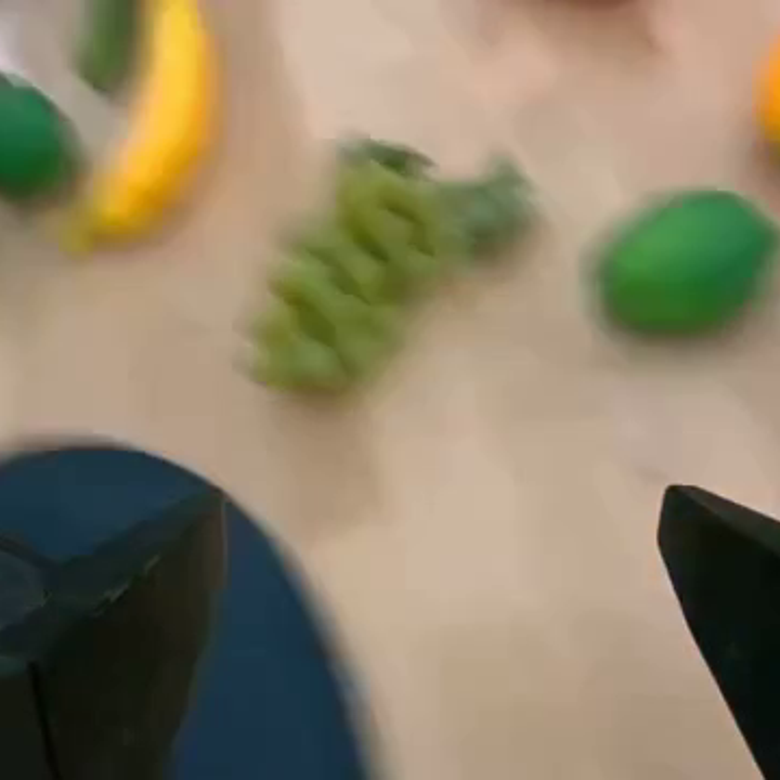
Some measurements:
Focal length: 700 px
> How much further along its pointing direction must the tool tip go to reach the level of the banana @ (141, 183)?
31 cm
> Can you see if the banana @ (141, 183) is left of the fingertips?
yes
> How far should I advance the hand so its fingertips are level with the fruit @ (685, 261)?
16 cm
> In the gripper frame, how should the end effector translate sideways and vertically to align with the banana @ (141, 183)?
left by 14 cm; up by 3 cm
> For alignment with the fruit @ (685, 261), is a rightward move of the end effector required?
yes
